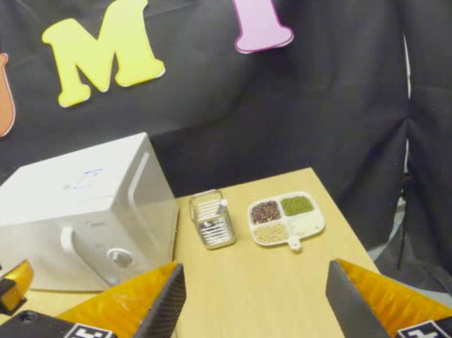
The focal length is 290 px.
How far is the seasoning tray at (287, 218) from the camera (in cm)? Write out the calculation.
True span: about 16.0 cm
Edge pixels: (251, 232), (322, 214)
Span in the image = sqrt((322 - 251)^2 + (232 - 214)^2) = 73 px
Distance from the camera = focal length * true span / span in the image = 290 * 16.0 / 73 = 63.6 cm
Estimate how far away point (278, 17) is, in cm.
74.0
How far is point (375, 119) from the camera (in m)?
0.901
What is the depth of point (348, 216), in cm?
108.6
